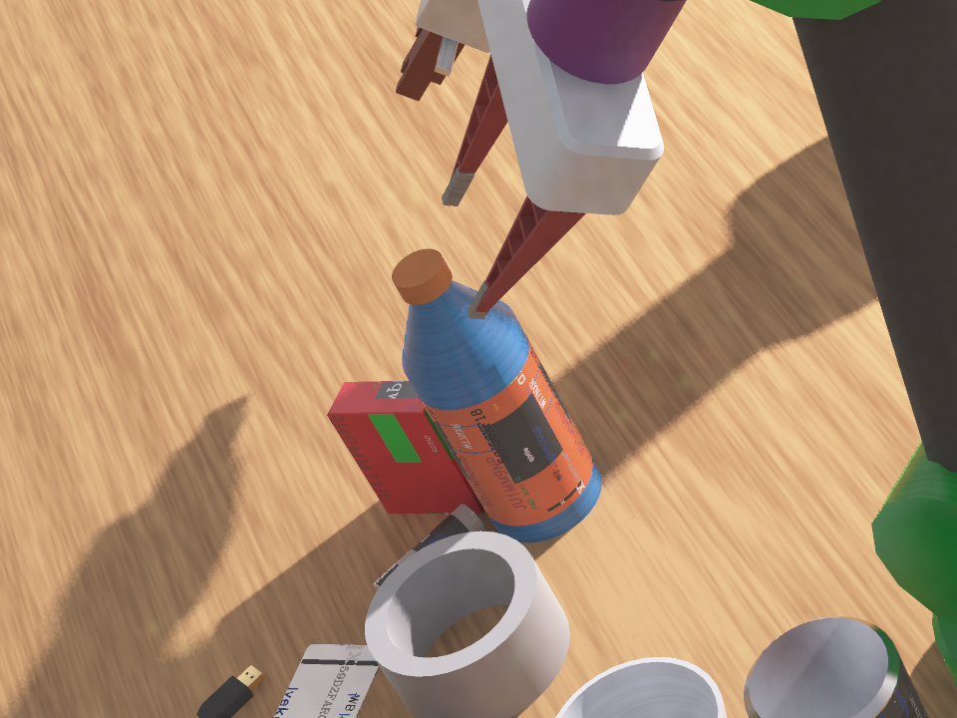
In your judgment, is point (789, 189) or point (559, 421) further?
point (789, 189)

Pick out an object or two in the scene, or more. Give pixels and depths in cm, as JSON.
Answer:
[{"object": "box", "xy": [400, 449], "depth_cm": 151.7}, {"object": "plug", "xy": [231, 695], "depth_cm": 149.8}]

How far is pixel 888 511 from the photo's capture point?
1201 mm

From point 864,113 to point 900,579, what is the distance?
0.959 feet

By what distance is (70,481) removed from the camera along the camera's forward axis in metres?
1.723

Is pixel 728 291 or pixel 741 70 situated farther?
pixel 741 70

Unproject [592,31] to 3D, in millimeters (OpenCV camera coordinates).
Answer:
(51, -146, 1173)

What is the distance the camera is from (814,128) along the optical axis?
1.674m

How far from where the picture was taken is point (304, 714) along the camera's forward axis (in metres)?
1.475

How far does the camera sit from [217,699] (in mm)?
1500

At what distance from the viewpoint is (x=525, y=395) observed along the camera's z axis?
1443 mm

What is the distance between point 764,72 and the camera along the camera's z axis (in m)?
1.739

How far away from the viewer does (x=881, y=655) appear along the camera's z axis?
118.9 cm

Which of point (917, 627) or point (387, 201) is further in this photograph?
point (387, 201)

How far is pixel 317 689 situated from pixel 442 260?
10.27 inches

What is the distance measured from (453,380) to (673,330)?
213 millimetres

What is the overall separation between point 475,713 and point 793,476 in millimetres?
221

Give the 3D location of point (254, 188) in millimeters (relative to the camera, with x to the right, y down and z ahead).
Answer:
(-160, -122, 1886)
